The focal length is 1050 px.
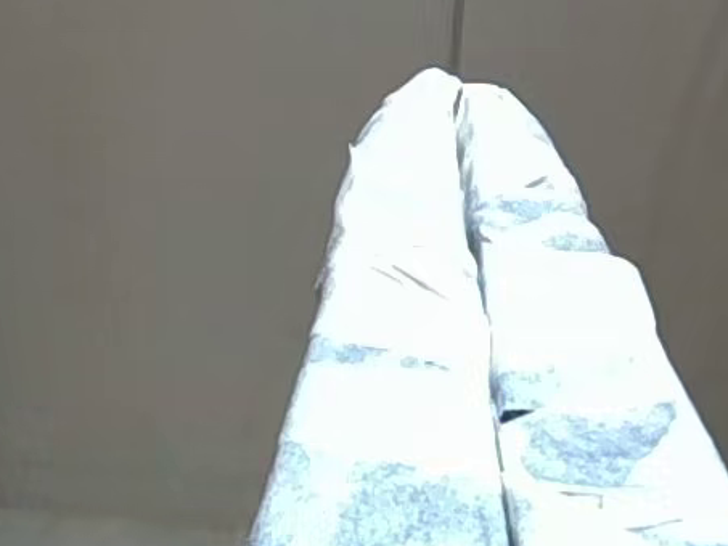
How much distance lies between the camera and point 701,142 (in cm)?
61.5

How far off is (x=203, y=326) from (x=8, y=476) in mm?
322

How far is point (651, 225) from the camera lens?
26.43 inches

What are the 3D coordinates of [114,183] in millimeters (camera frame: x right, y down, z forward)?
(-161, -59, 673)

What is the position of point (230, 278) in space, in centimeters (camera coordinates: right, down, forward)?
(-9.5, 0.2, 74.8)

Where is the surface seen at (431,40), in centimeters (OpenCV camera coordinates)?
(3.7, -12.7, 56.0)

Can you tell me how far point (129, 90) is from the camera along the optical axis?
609 millimetres

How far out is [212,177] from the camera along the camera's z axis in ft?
2.17

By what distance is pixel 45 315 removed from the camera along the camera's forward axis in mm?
794

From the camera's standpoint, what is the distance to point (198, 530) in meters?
1.04

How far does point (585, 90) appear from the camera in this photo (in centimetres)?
58.4

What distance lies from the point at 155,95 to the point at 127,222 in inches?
4.81

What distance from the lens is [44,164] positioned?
661 mm

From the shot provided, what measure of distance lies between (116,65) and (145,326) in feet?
0.86

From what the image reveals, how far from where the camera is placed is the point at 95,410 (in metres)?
0.91
